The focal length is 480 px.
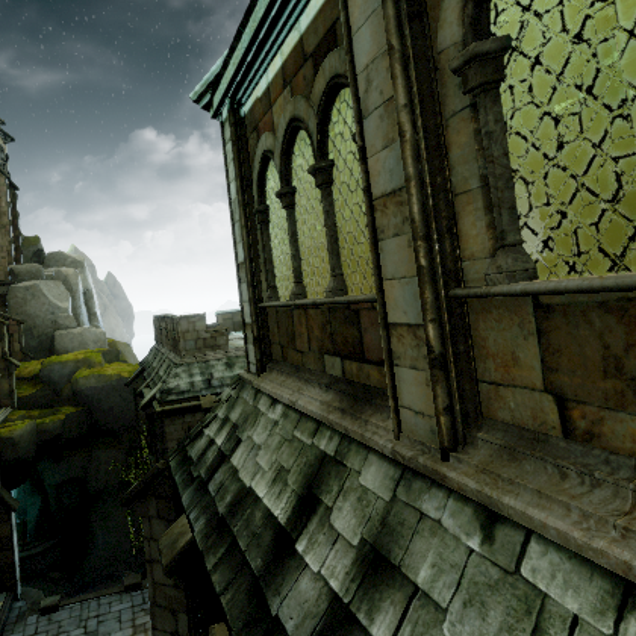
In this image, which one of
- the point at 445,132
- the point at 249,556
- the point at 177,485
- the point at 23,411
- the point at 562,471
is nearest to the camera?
the point at 562,471

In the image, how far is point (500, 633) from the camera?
2.31m

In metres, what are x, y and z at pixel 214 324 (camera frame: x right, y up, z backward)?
(-7.95, -0.39, -36.05)

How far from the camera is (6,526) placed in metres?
24.1

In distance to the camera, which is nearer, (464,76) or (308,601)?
(464,76)

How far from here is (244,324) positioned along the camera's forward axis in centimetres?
696

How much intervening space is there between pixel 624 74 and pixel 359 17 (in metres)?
8.00

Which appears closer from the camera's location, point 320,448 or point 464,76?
point 464,76

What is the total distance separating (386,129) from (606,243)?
8.05 metres

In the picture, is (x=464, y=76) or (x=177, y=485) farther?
(x=177, y=485)

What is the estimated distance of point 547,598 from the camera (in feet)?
7.29

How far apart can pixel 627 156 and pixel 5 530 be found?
29574 mm

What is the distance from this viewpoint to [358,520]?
342 cm

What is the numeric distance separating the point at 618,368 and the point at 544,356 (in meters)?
0.36

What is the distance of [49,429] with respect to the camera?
27.4 m

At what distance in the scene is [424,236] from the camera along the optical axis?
2955mm

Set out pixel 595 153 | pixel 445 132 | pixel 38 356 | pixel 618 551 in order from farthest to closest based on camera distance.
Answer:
pixel 38 356, pixel 595 153, pixel 445 132, pixel 618 551

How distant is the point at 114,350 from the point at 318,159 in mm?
34264

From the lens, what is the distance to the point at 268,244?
20.3 feet

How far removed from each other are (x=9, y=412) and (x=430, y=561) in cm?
3238

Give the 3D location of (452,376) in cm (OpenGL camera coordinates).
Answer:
(77, -32, -304)

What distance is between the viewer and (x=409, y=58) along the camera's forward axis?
2.93 m

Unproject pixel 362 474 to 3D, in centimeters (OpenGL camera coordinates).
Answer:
(29, -108, -362)
